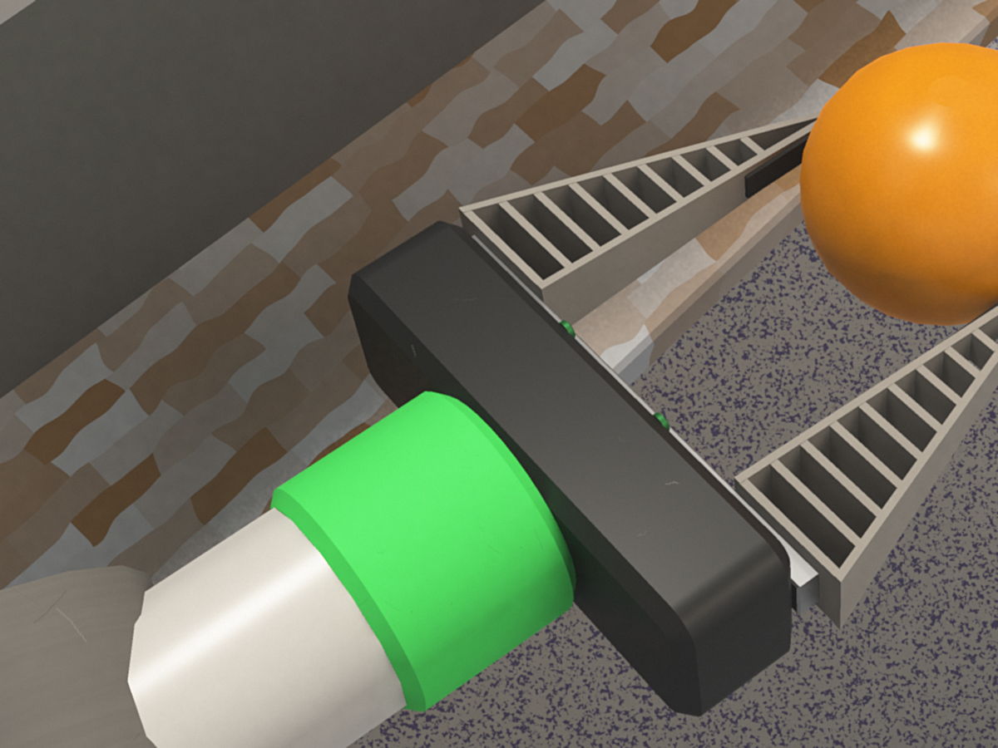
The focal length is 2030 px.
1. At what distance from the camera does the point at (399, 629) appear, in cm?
41 cm
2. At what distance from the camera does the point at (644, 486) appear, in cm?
42 cm
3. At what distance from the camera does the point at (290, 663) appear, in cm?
41 cm
